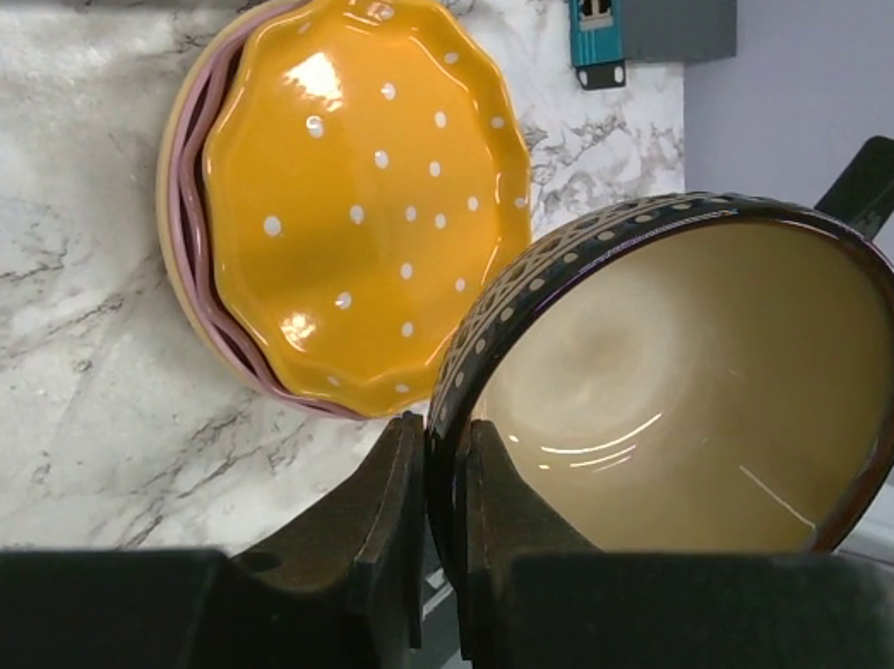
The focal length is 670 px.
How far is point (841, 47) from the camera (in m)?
0.68
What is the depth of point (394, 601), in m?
0.07
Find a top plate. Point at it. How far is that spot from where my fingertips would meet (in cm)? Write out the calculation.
Where the fingertips would meet: at (446, 434), depth ~ 14.9 cm
Top plate: at (360, 194), depth ~ 31.3 cm
Forward = object depth - fingertip depth = 31.3 - 14.9 = 16.4 cm
Right of the fingertips ~ -4.8 cm
Down from the fingertips ~ -9.1 cm
Straight-line distance = sqrt(forward**2 + right**2 + down**2) = sqrt(16.4**2 + (-4.8)**2 + (-9.1)**2) = 19.4 cm
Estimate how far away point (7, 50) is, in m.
0.23
